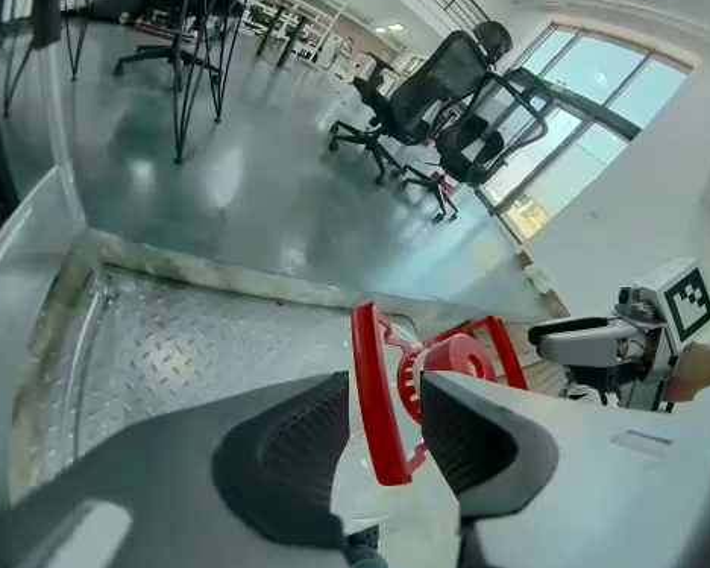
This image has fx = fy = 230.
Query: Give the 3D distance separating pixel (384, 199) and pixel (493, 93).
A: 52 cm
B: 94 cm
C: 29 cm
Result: B
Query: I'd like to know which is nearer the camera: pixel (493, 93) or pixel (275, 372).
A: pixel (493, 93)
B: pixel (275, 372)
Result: B
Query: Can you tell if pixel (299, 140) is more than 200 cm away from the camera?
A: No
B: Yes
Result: A
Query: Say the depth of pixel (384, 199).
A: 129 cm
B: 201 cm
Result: A
